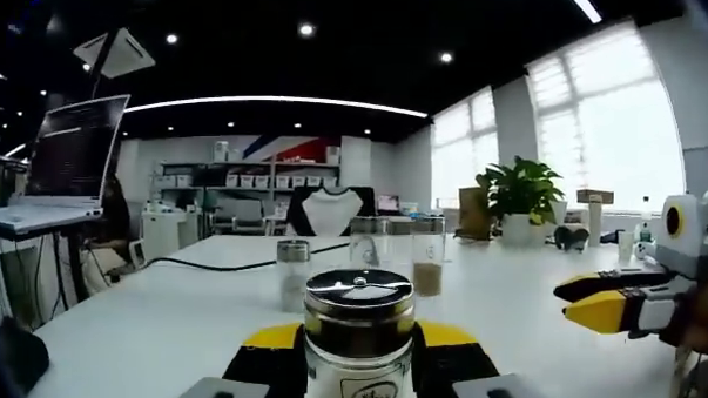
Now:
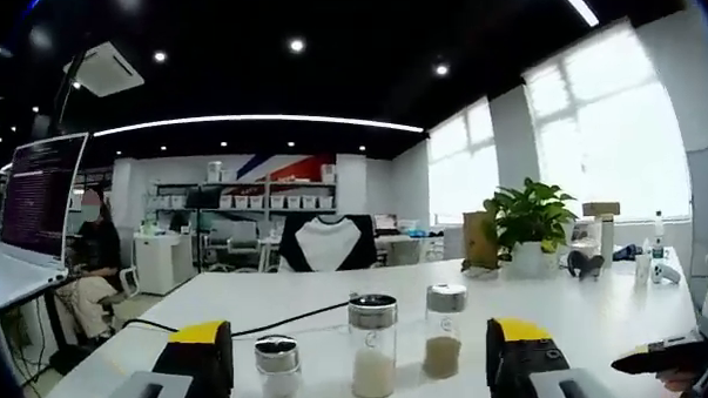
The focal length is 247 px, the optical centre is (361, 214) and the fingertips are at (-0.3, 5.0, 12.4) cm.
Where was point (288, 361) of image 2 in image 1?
[302, 252]
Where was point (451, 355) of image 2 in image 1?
[434, 277]
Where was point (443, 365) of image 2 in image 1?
[427, 285]
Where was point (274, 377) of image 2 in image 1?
[290, 267]
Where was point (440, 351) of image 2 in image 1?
[425, 273]
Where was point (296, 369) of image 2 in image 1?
[308, 262]
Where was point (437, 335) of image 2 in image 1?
[423, 261]
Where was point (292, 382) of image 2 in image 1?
[304, 273]
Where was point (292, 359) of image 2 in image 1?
[305, 253]
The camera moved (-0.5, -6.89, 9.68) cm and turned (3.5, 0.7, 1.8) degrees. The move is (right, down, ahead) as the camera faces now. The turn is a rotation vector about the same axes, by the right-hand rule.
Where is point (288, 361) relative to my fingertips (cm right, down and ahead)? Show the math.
Same point in image 1: (302, 252)
Lens distortion: too large to triangulate
Depth by eye ≈ 19.3 cm
Right of the camera ≈ -6.8 cm
Down from the camera ≈ 13.6 cm
From the fingertips = (right, down, depth) − fingertips = (-6.8, 13.6, 19.3) − (-0.3, 5.0, 12.4) = (-6.5, 8.6, 6.9) cm
Would the fingertips close on that exact spot? no
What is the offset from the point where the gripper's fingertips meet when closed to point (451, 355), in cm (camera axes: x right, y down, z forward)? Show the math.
Same point in image 1: (434, 277)
Lens distortion: too large to triangulate
Depth by eye ≈ 26.4 cm
Right of the camera ≈ 11.5 cm
Down from the camera ≈ 18.1 cm
From the fingertips = (right, down, depth) − fingertips = (11.5, 18.1, 26.4) − (-0.3, 5.0, 12.4) = (11.8, 13.1, 14.0) cm
Would the fingertips close on that exact spot? no
